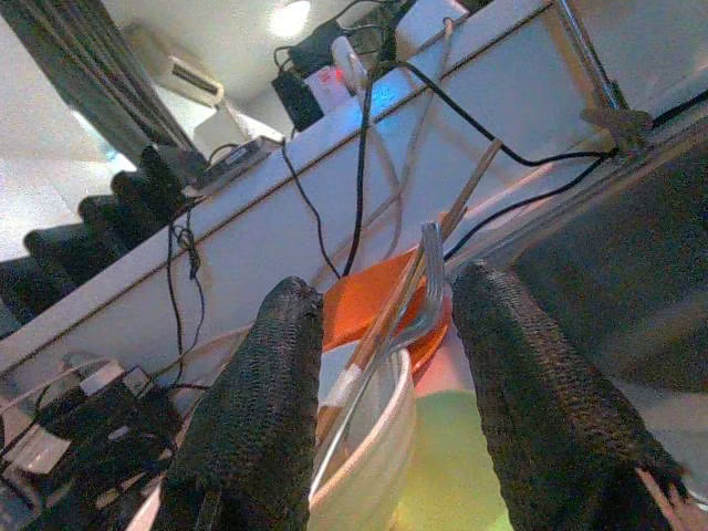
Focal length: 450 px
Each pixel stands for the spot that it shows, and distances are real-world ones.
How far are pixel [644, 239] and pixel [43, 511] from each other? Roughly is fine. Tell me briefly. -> Estimated: 0.60 meters.
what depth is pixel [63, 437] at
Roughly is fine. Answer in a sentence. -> I'd say 0.51 meters.
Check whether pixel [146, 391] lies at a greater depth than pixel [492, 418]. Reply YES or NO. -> YES
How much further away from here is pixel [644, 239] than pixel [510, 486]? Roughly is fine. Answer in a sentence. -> Depth difference is 0.39 meters.
